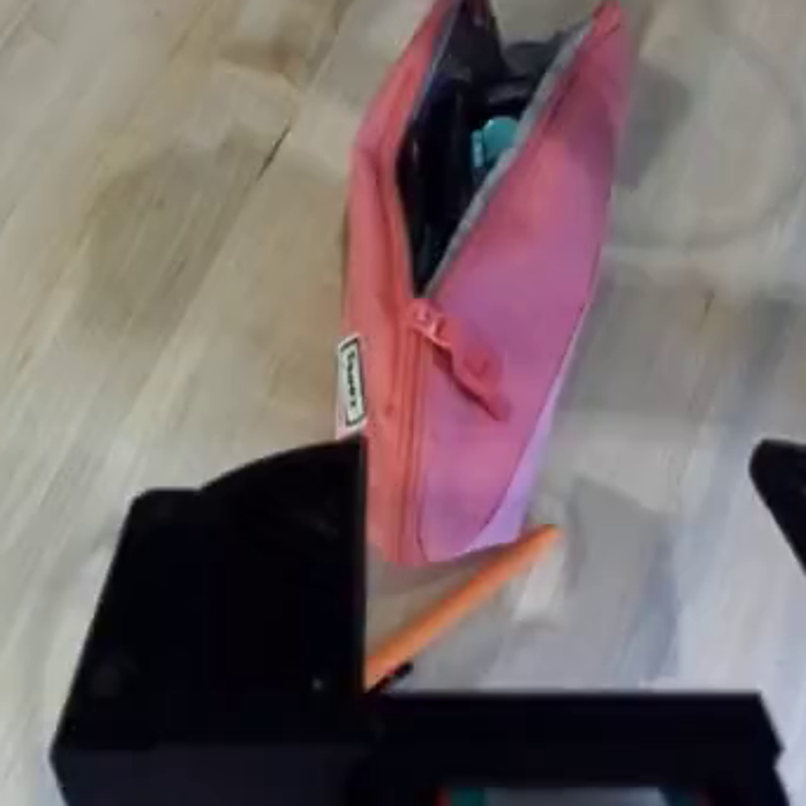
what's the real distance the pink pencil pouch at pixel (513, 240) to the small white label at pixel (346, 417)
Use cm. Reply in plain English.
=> My estimate is 9.3 cm.
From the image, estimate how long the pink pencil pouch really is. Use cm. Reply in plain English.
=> It comes to about 22.1 cm.
